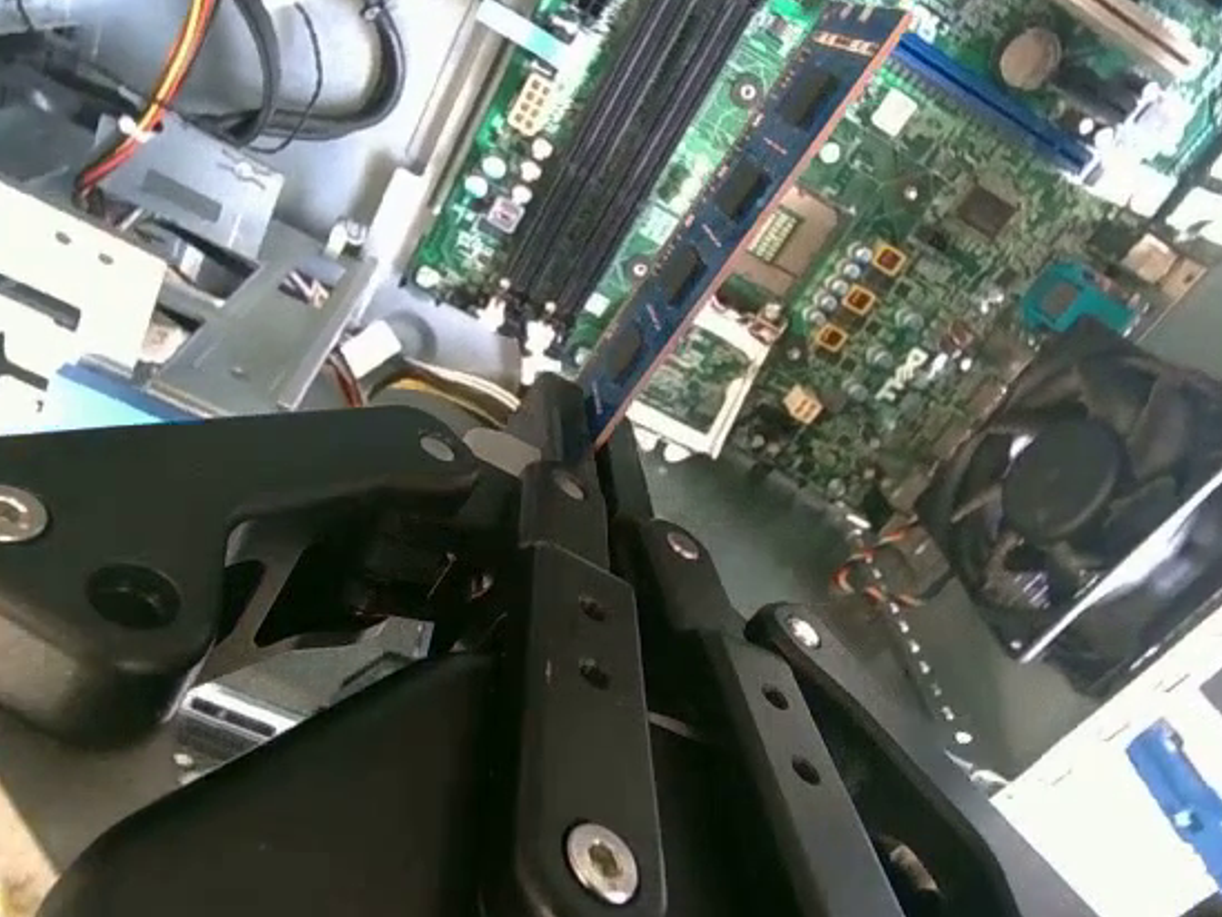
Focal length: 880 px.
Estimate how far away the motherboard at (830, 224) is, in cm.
32.7
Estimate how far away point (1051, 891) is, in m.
0.083
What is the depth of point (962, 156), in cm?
32.7
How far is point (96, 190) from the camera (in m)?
0.293
